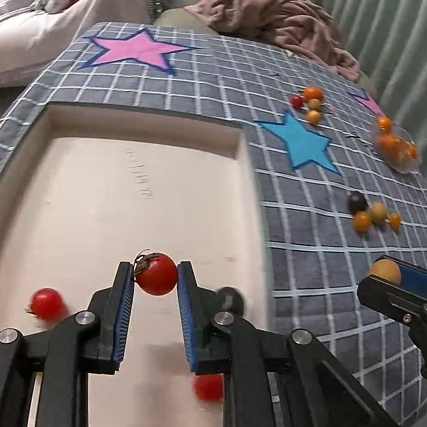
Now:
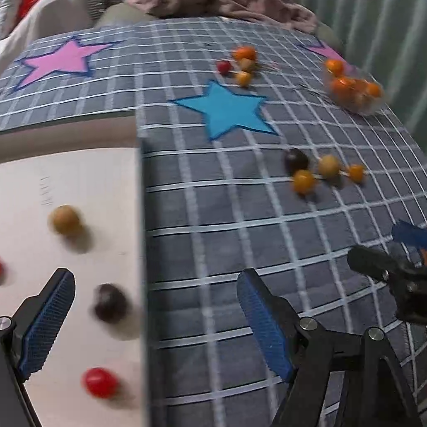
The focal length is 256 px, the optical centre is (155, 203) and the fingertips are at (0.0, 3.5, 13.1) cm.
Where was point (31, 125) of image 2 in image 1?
[120, 106]
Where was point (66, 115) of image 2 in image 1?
[155, 106]
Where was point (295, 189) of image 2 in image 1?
[355, 226]
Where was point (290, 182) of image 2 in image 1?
[351, 220]
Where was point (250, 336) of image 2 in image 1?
[328, 343]
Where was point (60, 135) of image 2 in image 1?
[153, 125]
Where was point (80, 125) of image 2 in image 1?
[183, 122]
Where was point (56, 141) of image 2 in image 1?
[145, 129]
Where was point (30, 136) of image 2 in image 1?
[124, 117]
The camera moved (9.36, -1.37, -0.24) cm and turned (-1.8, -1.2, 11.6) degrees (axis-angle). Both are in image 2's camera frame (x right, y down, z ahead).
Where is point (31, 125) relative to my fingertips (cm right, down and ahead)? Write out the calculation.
Match in image 1: (120, 106)
Lens distortion: too large to triangulate
Estimated depth ≈ 24.1 cm
Right of the camera ≈ -13.3 cm
Down from the camera ≈ -8.3 cm
Offset = (right, down, depth) - fingertips = (-13.3, -8.3, 24.1) - (0.0, 3.5, 13.1) = (-13.3, -11.8, 11.0) cm
Between the fingers? no
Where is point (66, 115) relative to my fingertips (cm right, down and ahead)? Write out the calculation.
Match in image 1: (155, 106)
Lens distortion: too large to triangulate
Estimated depth ≈ 30.0 cm
Right of the camera ≈ -11.5 cm
Down from the camera ≈ -11.3 cm
Offset = (right, down, depth) - fingertips = (-11.5, -11.3, 30.0) - (0.0, 3.5, 13.1) = (-11.5, -14.8, 16.9) cm
Between the fingers? no
